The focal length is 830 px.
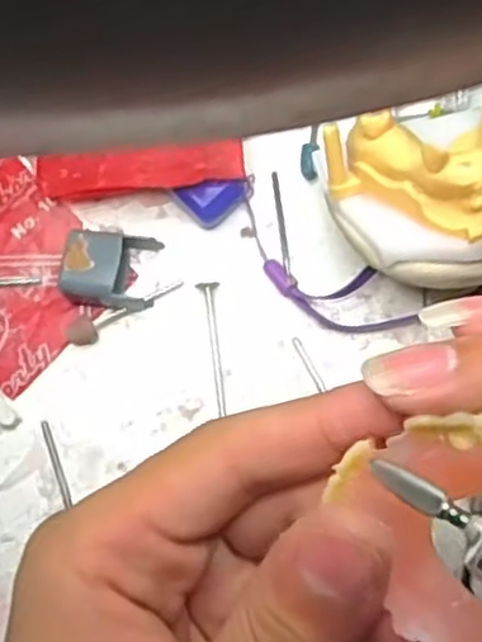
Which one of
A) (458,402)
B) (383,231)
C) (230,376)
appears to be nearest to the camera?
(458,402)

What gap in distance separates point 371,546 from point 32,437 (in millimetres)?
160

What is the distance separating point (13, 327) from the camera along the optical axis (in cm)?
28.2

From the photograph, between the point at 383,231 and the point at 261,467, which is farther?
the point at 383,231

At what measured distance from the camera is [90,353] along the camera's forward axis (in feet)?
0.918

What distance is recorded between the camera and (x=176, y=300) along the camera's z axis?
0.281 meters

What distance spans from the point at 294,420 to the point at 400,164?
103 millimetres

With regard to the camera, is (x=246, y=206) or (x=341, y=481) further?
(x=246, y=206)

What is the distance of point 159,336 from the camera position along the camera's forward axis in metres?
0.279

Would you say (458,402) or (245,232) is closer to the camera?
(458,402)

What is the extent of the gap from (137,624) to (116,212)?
0.537 feet

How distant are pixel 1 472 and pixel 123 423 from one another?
4.2 cm

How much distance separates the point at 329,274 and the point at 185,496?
133 mm

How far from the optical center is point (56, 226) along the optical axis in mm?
288

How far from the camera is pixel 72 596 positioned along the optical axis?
0.522ft

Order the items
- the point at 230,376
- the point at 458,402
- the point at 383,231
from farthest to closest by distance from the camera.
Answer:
1. the point at 230,376
2. the point at 383,231
3. the point at 458,402

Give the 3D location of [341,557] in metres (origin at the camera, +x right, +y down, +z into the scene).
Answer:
(0.017, 0.040, 0.141)

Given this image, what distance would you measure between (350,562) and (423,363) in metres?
0.037

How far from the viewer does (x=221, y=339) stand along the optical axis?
0.277m

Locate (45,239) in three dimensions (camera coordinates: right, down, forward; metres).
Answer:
(-0.068, -0.028, 0.287)

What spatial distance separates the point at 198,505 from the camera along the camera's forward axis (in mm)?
161

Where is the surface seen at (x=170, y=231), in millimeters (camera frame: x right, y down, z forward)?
(-25, -31, 288)

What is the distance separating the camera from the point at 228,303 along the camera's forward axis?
0.279 metres
